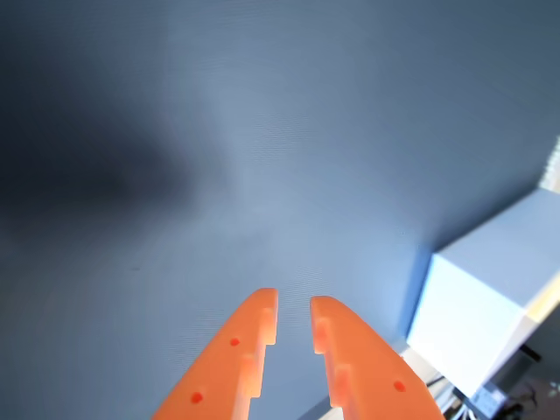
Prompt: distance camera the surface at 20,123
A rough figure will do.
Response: 10 centimetres from the camera.

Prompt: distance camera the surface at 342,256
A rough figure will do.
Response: 25 centimetres from the camera.

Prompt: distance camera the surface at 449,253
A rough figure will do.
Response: 34 centimetres from the camera.

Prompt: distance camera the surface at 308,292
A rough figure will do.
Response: 25 centimetres from the camera.

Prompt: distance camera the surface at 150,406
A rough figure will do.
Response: 20 centimetres from the camera.

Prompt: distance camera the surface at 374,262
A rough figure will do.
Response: 28 centimetres from the camera.

